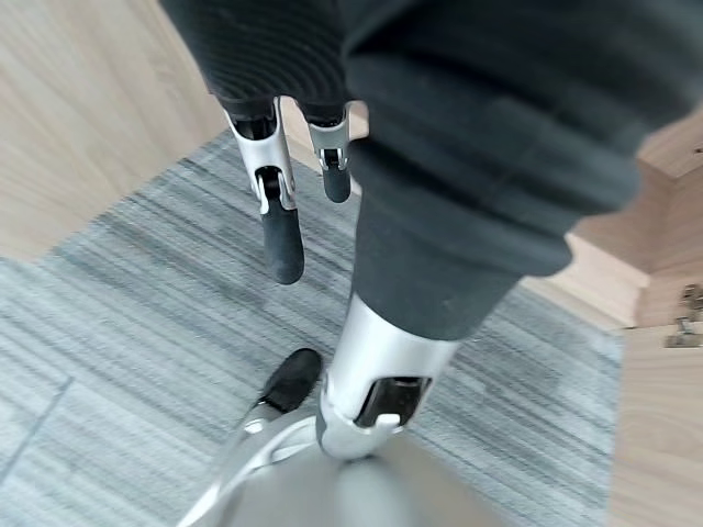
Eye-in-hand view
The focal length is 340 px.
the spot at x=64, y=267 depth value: 56.9 centimeters
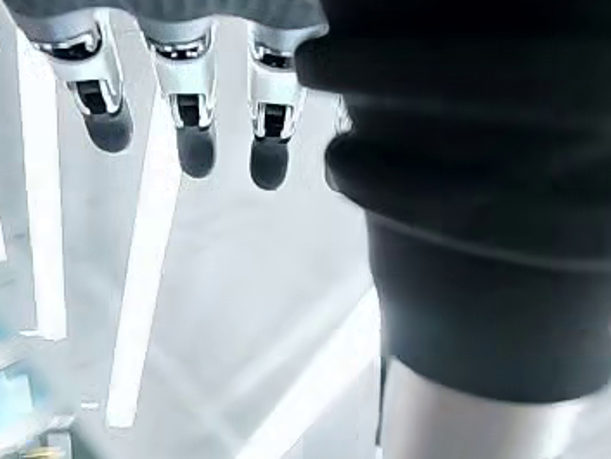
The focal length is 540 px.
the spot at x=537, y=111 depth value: 5.8 centimeters
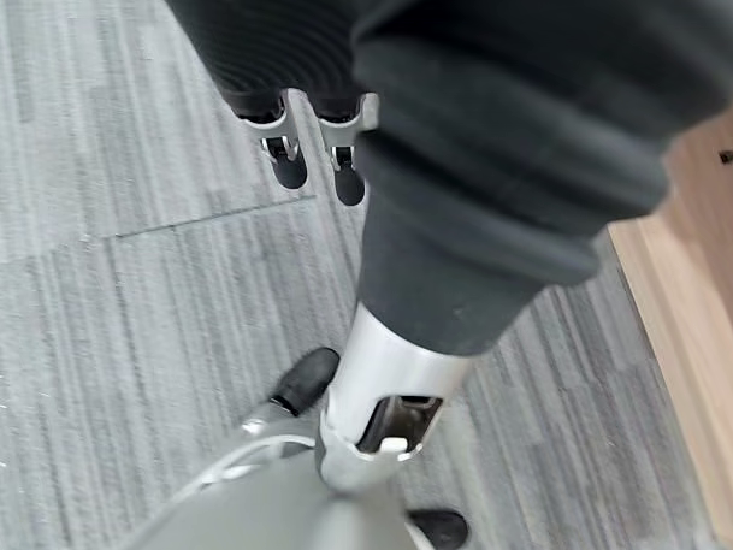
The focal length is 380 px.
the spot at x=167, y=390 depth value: 54.8 centimeters
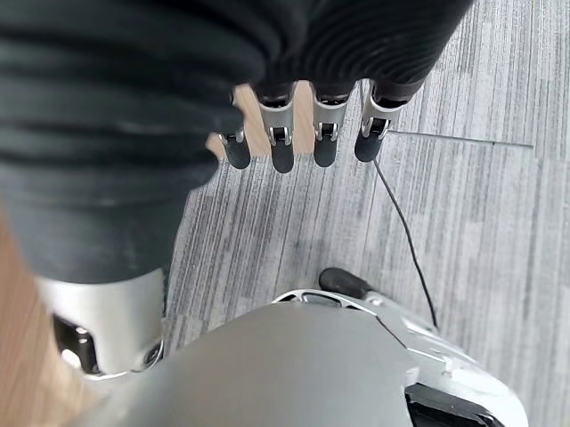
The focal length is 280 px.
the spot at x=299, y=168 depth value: 64.3 centimeters
